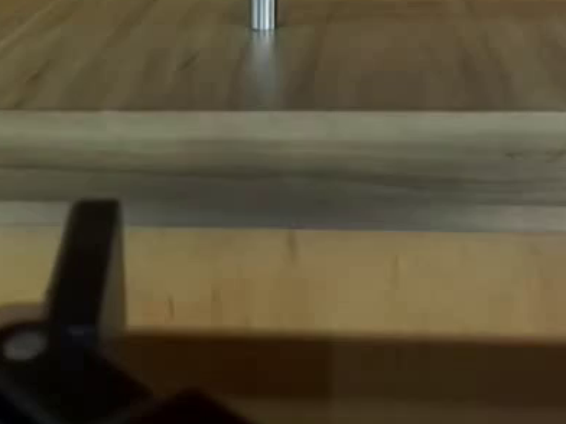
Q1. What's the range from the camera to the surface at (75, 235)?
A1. 143 millimetres

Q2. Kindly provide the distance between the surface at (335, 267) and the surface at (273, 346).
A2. 34 millimetres

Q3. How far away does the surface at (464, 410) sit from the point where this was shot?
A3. 351 millimetres

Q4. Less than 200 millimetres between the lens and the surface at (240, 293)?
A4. No

